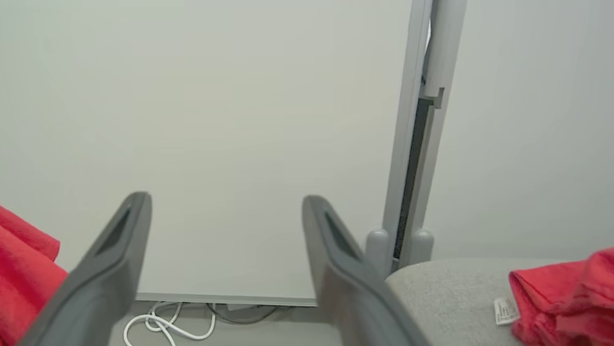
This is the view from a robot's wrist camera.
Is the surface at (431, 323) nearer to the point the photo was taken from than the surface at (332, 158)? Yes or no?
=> Yes.
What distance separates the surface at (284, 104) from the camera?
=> Approximately 0.651 m.
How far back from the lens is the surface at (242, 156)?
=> Approximately 0.676 m.
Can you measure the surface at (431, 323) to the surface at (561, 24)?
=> Approximately 0.521 m.
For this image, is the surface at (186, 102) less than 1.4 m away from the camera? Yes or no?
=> Yes.
